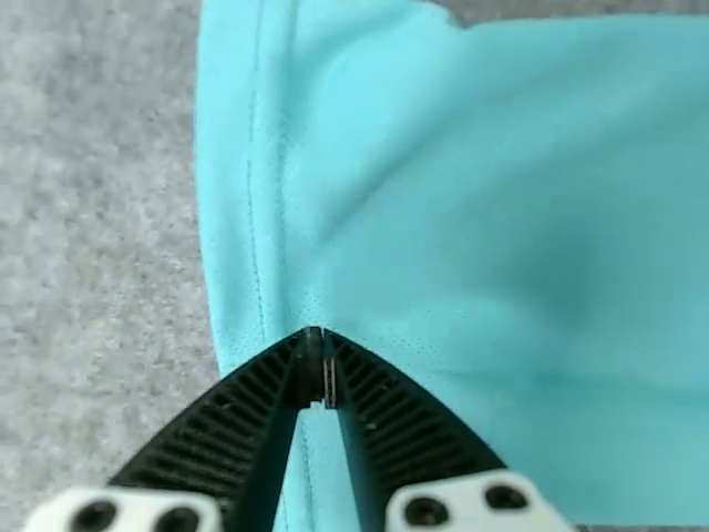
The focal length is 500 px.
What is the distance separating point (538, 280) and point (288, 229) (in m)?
0.064

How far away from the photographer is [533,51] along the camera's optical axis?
0.106 metres

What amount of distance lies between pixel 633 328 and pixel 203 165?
114mm

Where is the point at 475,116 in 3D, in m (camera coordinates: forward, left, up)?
(0.112, -0.030, 0.032)

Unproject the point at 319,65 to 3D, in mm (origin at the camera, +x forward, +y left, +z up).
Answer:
(108, 5, 42)

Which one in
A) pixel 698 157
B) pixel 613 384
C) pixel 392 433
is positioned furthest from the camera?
pixel 613 384

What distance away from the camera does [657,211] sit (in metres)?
0.118

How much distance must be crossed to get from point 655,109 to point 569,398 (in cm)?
7.5

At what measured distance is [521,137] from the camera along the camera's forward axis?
114 mm

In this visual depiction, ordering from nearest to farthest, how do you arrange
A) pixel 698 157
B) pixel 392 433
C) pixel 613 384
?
1. pixel 392 433
2. pixel 698 157
3. pixel 613 384

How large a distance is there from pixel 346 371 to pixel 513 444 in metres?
0.062

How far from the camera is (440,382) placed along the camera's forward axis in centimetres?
13.7

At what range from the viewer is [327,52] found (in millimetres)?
106

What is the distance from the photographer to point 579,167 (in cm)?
11.6

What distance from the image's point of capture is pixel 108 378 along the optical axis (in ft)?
0.464

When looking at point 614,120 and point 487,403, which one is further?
point 487,403

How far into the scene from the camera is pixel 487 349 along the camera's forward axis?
134 mm

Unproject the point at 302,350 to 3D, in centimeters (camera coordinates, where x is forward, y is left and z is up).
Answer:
(11.9, 0.9, -2.1)

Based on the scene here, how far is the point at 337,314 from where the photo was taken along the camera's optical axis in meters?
0.131

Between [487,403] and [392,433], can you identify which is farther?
[487,403]

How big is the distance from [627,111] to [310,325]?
88mm

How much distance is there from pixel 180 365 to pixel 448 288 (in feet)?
0.249

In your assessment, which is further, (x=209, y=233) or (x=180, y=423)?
(x=209, y=233)
